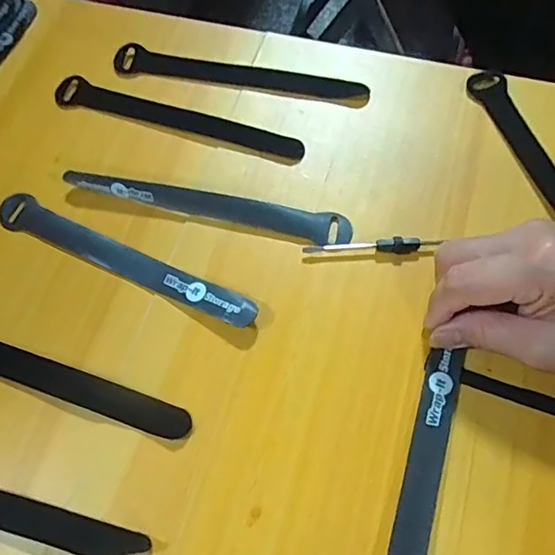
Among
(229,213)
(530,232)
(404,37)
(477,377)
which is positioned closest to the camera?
(530,232)

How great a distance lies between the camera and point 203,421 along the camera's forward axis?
288 mm

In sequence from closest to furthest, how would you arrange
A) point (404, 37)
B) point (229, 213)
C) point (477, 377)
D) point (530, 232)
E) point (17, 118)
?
1. point (530, 232)
2. point (477, 377)
3. point (229, 213)
4. point (17, 118)
5. point (404, 37)

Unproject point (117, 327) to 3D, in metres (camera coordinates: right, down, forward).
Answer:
(-0.099, 0.031, 0.315)

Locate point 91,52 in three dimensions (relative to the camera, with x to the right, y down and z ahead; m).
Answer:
(-0.146, -0.177, 0.398)

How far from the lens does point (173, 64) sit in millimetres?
393

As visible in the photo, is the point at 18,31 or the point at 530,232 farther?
the point at 18,31

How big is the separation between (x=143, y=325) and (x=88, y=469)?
8.6 cm

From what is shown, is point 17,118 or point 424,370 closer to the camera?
point 424,370

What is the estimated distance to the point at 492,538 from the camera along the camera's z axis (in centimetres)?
26.0

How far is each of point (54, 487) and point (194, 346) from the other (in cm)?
10.7

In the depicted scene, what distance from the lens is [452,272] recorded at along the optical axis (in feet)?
0.865

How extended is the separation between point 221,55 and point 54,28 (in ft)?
0.452

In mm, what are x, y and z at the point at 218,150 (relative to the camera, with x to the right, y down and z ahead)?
(-42, -90, 360)

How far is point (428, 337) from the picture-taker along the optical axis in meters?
0.295

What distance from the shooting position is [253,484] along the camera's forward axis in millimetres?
274

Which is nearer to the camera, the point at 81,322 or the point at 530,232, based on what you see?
the point at 530,232

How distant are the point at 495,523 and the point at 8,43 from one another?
0.487 meters

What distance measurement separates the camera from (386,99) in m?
0.371

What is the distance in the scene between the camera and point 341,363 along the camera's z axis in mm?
296

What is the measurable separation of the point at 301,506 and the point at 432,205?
20.1 centimetres

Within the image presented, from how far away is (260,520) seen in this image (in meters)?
0.267

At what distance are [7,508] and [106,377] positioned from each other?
85mm
